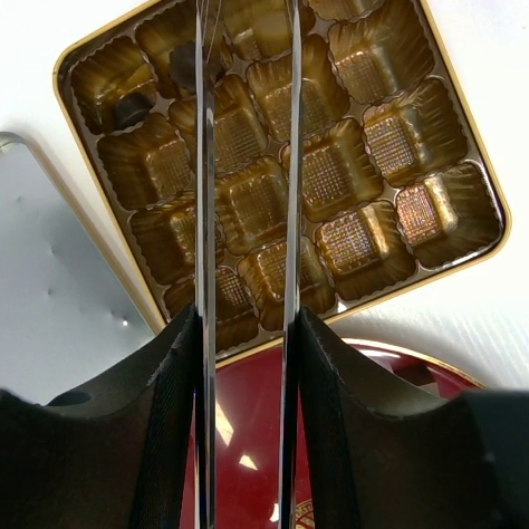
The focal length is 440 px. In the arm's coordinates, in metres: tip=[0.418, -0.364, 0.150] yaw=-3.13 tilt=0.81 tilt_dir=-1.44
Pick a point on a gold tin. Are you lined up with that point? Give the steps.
Gold tin: at (395, 193)
Going straight down, the gripper lands at: (271, 280)
Gap right in the image ≈ 0.067 m
Gap up in the image ≈ 0.049 m
Image right, in the arm's axes = (cos(yaw), sin(yaw)) = (cos(-3.13), sin(-3.13)) = (-1.000, -0.012)
Image up, in the arm's axes = (-sin(yaw), cos(yaw)) = (0.012, -1.000)
Move = gap right × image right + gap up × image up = 0.067 × (-1.000, -0.012) + 0.049 × (0.012, -1.000) = (-0.066, -0.050) m
Target = tip + move = (0.418, -0.364) + (-0.066, -0.050) = (0.352, -0.414) m
Distance to move = √((-0.066)² + (-0.050)²) = 0.083 m
Lined up (within 0.02 m)? 0.083 ≥ 0.02, so no
